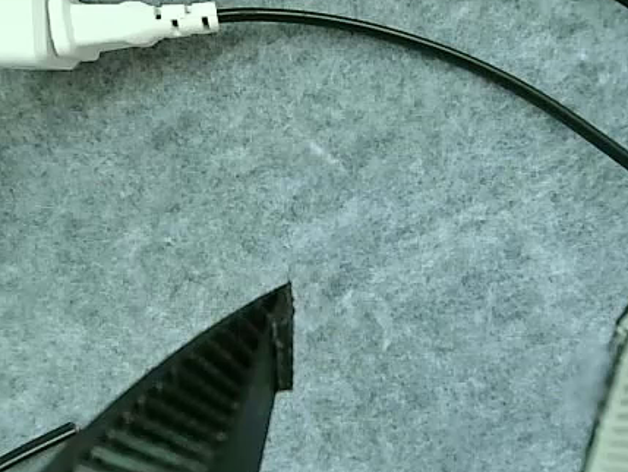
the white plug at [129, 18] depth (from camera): 0.16 metres
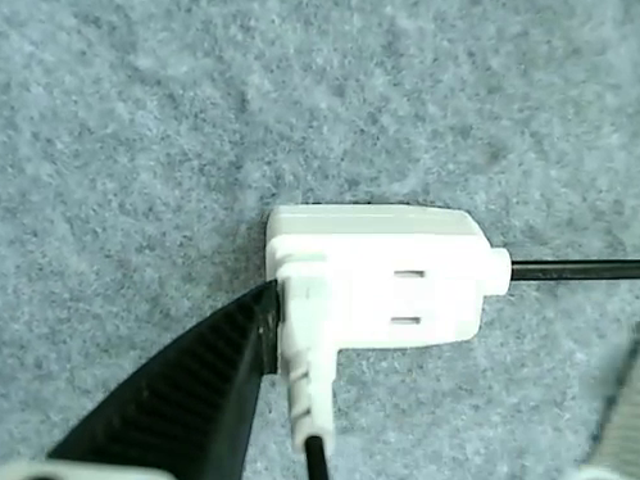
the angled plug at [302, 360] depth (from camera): 0.12 metres
